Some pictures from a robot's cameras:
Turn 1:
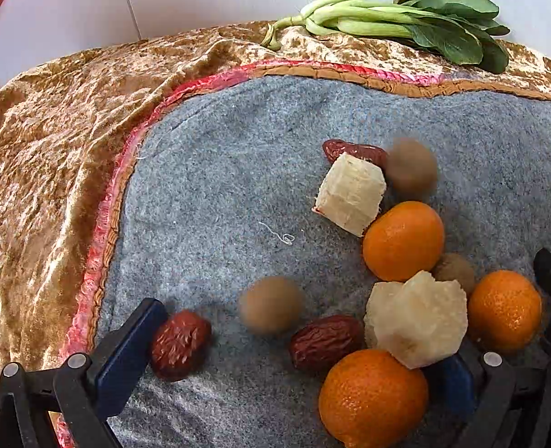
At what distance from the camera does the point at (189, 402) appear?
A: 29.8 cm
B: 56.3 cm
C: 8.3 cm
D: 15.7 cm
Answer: C
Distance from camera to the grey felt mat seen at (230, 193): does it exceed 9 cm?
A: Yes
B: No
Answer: A
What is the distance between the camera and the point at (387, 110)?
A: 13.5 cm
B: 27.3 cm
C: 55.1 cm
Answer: A
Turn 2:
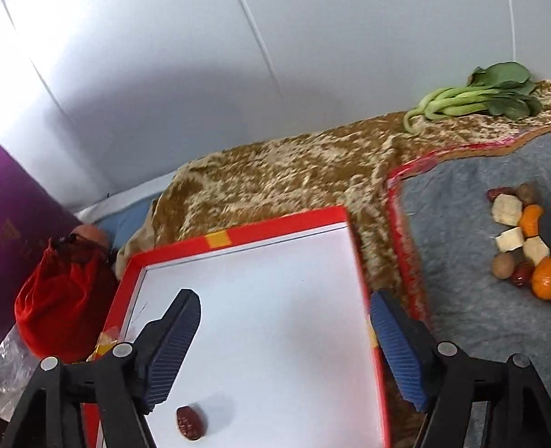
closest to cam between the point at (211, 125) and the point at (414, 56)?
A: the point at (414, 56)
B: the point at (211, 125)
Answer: A
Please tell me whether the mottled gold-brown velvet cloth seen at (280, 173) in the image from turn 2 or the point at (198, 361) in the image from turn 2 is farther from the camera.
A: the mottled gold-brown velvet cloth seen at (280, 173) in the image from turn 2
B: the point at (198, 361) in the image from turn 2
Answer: A
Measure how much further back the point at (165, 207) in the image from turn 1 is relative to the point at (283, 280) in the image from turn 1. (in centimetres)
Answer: 2.3 cm
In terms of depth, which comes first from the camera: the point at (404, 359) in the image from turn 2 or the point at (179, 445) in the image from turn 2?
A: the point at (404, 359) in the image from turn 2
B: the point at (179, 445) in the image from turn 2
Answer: A
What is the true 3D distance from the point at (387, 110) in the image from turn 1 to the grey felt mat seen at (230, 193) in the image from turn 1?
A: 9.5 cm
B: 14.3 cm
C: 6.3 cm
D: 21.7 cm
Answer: A
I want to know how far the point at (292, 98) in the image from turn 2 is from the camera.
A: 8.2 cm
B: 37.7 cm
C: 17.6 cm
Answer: B
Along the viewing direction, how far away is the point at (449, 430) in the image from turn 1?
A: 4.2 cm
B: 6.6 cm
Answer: B
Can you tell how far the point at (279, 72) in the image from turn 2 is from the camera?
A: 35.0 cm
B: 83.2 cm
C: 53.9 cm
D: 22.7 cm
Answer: A
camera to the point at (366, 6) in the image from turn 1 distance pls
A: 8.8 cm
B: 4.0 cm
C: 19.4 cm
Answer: C
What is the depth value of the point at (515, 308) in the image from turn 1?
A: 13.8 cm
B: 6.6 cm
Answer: B
